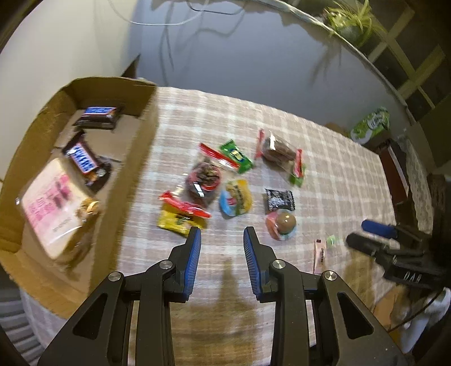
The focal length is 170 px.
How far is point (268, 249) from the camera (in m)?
0.09
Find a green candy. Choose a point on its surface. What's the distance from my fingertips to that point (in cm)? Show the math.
Where the fingertips would meet: pixel (221, 232), depth ≈ 13.1 cm
Green candy: pixel (229, 149), depth ≈ 22.8 cm
Forward = object depth − fingertip depth = 22.8 − 13.1 = 9.7 cm
Right of the fingertips ≈ 1.1 cm
Down from the fingertips ≈ -8.6 cm
Distance = √(forward² + right² + down²) = √(9.7² + 1.1² + (-8.6)²) = 13.0 cm
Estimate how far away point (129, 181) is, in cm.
16.3
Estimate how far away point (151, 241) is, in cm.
16.7
